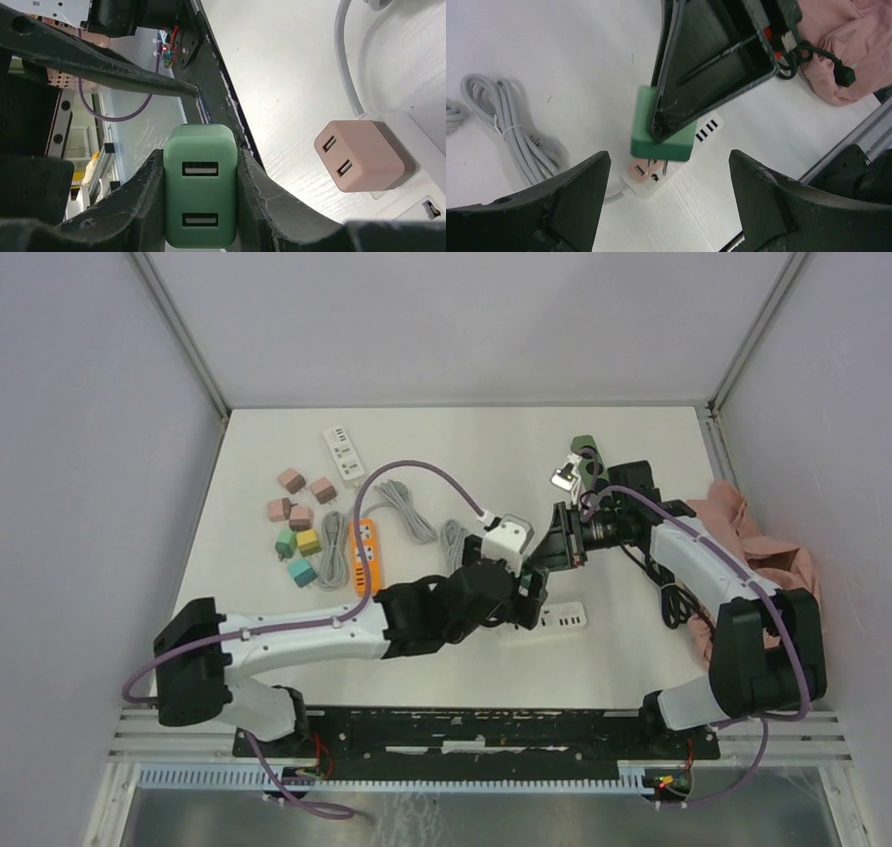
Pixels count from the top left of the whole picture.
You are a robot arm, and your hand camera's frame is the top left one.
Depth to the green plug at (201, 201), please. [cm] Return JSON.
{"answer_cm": 12.3}

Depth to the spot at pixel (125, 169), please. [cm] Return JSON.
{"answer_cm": 83.3}

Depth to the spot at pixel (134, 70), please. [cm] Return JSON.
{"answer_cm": 16.1}

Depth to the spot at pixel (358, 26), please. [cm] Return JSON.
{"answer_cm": 29.3}

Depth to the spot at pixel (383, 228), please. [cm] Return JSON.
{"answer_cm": 3.6}

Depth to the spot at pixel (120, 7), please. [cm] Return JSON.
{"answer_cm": 49.1}

